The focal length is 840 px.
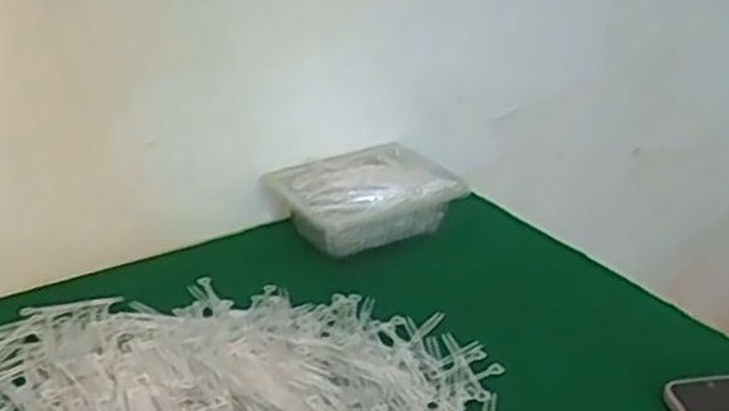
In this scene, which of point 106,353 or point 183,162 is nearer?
point 106,353

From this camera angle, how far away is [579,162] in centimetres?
125.8

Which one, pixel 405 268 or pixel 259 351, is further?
pixel 405 268

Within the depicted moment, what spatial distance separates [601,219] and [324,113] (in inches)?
20.66

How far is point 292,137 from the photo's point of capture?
43.57 inches

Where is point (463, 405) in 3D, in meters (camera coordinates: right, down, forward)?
(0.074, 0.149, 0.632)

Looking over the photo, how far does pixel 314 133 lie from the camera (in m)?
1.096

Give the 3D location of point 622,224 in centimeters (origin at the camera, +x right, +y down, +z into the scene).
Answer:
(40.9, 3.0, 133.3)

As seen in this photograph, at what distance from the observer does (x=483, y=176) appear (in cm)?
135.9

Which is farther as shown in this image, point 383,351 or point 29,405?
point 383,351

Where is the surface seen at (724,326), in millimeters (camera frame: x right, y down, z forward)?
(633, 212, 1484)

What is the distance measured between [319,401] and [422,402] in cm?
7.7

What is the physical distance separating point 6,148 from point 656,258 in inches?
40.44

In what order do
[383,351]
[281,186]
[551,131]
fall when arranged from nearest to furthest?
[383,351], [281,186], [551,131]

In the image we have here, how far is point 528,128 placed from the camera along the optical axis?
124.7 centimetres

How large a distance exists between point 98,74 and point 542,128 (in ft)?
2.104

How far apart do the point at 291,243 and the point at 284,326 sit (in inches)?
8.07

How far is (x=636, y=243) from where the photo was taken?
4.475 ft

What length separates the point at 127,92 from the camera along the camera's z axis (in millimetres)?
905

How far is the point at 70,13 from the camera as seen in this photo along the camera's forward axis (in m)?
0.886

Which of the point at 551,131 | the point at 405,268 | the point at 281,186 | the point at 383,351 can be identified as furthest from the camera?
the point at 551,131

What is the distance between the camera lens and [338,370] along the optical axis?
0.647 meters

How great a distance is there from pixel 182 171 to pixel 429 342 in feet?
1.175
